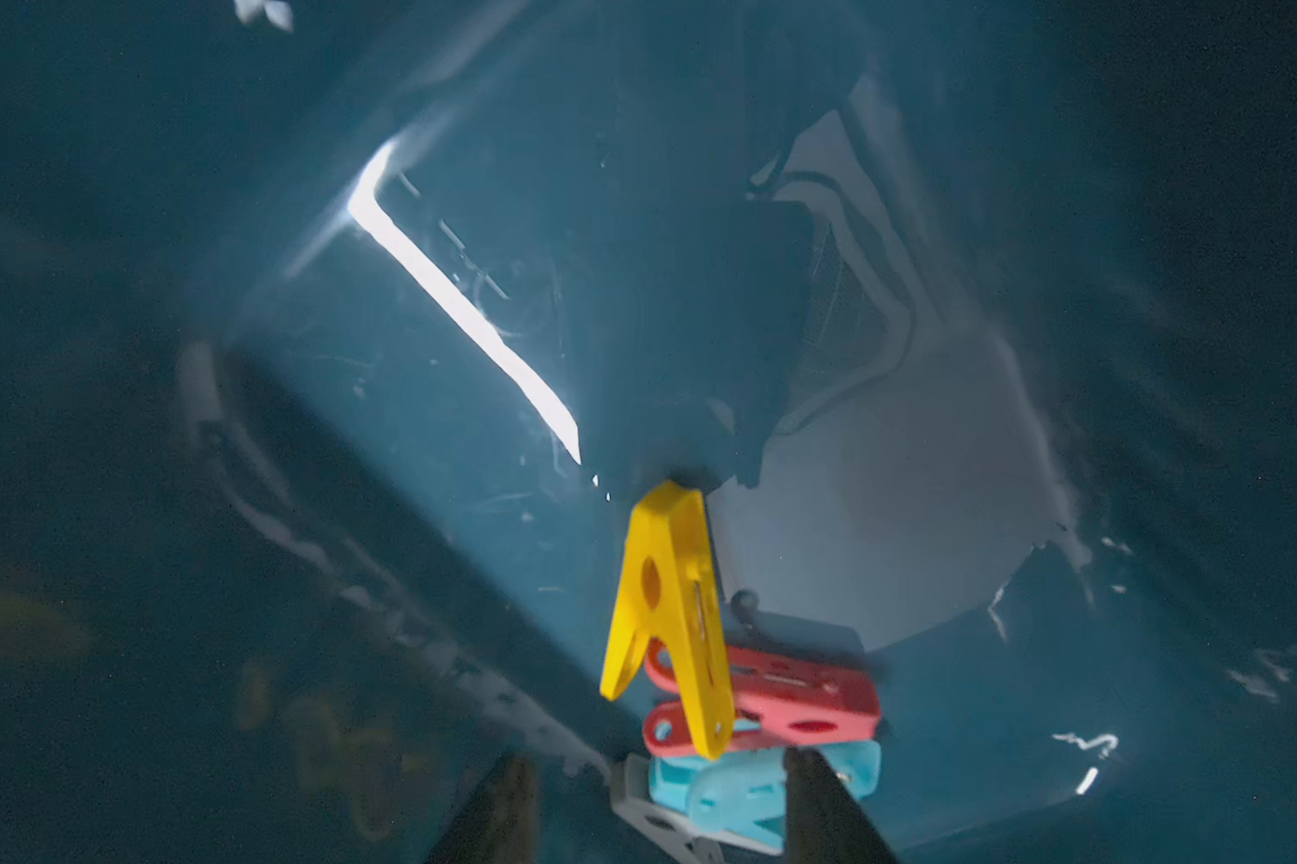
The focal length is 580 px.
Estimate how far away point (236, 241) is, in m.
0.09
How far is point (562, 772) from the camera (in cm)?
16.3
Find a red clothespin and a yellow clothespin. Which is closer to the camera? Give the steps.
Red clothespin: pixel (809, 703), depth ≈ 13.1 cm
Yellow clothespin: pixel (666, 606), depth ≈ 10.9 cm
Compare the depths: 10.9 < 13.1
Closer to the camera: yellow clothespin
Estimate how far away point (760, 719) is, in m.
0.13
